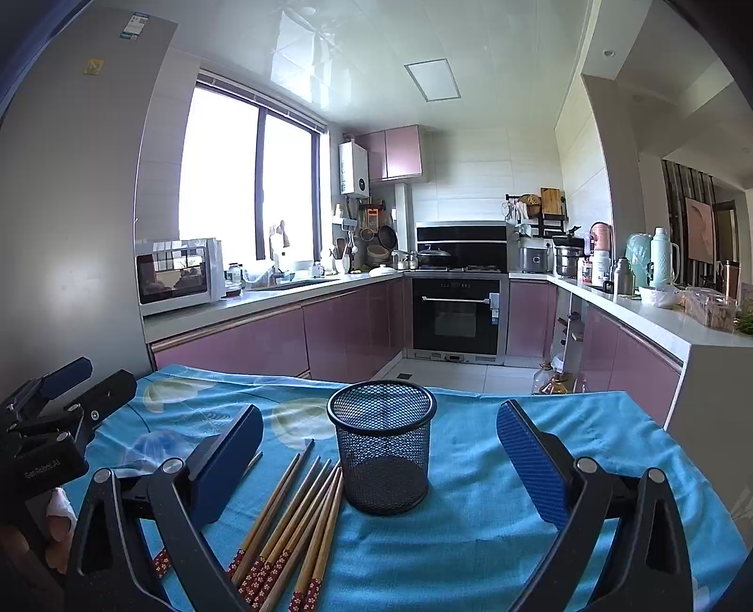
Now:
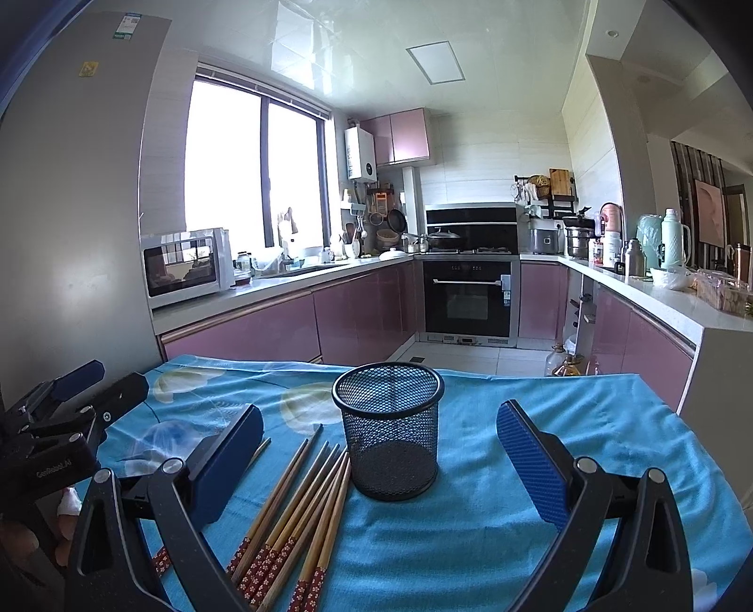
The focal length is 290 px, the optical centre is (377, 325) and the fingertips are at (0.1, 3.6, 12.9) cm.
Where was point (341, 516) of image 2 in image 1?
[334, 529]
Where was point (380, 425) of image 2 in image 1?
[374, 442]
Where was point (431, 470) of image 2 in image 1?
[422, 485]
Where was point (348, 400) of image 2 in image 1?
[342, 416]
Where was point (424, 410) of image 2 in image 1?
[417, 427]
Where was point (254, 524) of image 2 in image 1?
[248, 536]
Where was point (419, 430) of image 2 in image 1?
[411, 446]
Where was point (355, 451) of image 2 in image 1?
[347, 466]
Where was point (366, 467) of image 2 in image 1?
[359, 482]
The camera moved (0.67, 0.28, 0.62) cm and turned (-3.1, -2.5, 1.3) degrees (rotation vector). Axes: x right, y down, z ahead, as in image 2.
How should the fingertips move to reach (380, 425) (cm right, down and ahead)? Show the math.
In image 1: (374, 442)
Lens distortion: small
With the camera's turn undone = (374, 442) rotated by (3.1, 2.5, -1.3) degrees = (389, 424)
Disparity in x = 389 - 380 = 9 px, too small to triangulate
Depth ≈ 19.5 cm
Right of the camera ≈ 0.2 cm
Down from the camera ≈ 7.0 cm
Offset = (right, down, depth) - fingertips = (0.2, 7.0, 19.5) - (0.1, 3.6, 12.9) = (0.1, 3.4, 6.6) cm
Between the fingers? no
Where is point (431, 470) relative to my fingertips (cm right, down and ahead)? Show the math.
In image 1: (422, 485)
Lens distortion: too large to triangulate
Depth ≈ 22.9 cm
Right of the camera ≈ 4.8 cm
Down from the camera ≈ 12.7 cm
Offset = (right, down, depth) - fingertips = (4.8, 12.7, 22.9) - (0.1, 3.6, 12.9) = (4.7, 9.1, 10.0) cm
Between the fingers? no
